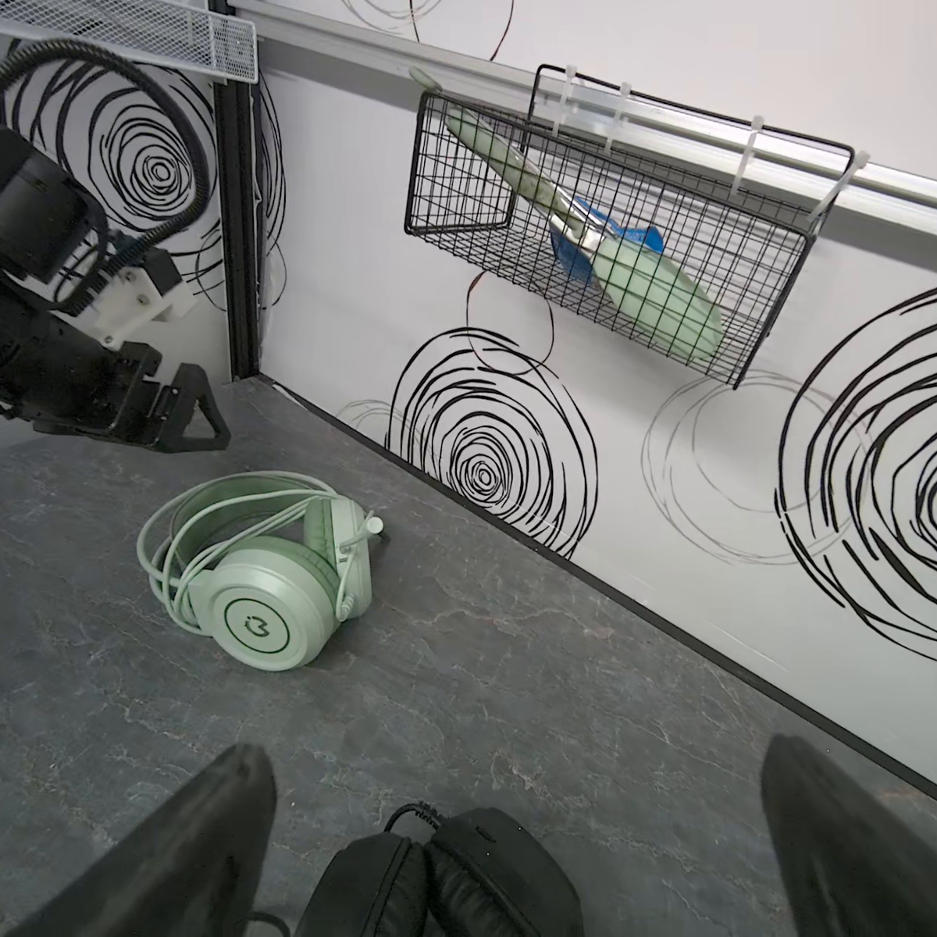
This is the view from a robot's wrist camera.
If depth keying removed only the more distant of the green headphones at 244,587 and the black earcup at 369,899, would the black earcup disappear from the picture? Answer in JSON.
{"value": "no"}

If a robot misplaced the green headphones at 244,587 onto the black headphones at 479,876's location, which direction in the image fixes it, left or right? Answer in JSON.
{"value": "left"}

Treated as a south-up map, would the black headphones at 479,876 lie to the south of the green headphones at 244,587? Answer in JSON.
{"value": "no"}

If a function returns true when its first argument is nearer the camera, does `check(the green headphones at 244,587, the black earcup)` return true? Answer in JSON.
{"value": "no"}

If the gripper closed right now aiming at the green headphones at 244,587, on which side of the gripper, from the camera's view, would the green headphones at 244,587 be left behind, left or right? Answer in JSON.
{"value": "left"}

If I crop the image to keep only what lies right of the gripper, will the black earcup still be in the crop? Answer in JSON.
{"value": "no"}

